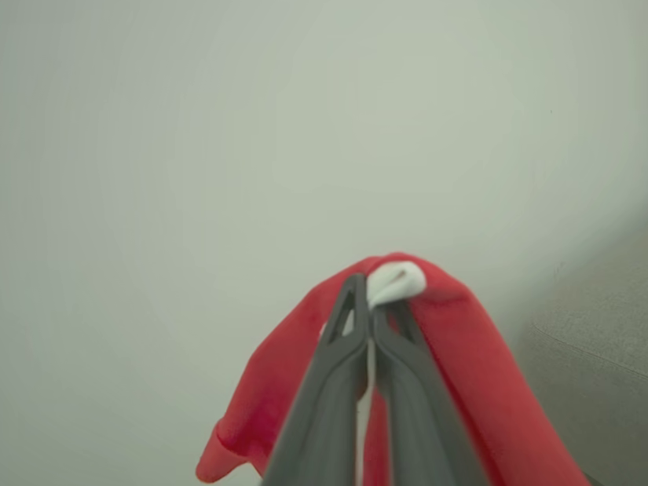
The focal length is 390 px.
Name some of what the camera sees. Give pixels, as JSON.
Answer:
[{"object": "small white tag", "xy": [393, 281]}]

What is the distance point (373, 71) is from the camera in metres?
0.72

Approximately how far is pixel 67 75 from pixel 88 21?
0.265 feet

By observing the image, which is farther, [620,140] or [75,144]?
[620,140]

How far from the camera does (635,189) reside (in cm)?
101.2

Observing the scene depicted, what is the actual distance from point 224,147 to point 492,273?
26.18 inches

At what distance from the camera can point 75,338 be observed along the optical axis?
64.5 centimetres

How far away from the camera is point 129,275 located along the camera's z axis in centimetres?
65.7

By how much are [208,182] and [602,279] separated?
0.72 meters

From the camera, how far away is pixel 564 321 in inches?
23.05

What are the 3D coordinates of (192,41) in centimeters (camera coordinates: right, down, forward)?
(-19.9, -30.8, 61.7)

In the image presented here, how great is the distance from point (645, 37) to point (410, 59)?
745 millimetres

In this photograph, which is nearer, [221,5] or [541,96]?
[221,5]

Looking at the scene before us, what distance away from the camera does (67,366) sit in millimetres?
647

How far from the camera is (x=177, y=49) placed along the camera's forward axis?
2.008 ft

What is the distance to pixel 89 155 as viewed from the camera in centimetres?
60.4

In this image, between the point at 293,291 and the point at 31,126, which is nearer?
the point at 31,126

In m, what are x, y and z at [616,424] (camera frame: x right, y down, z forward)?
(0.419, 0.262, 0.476)
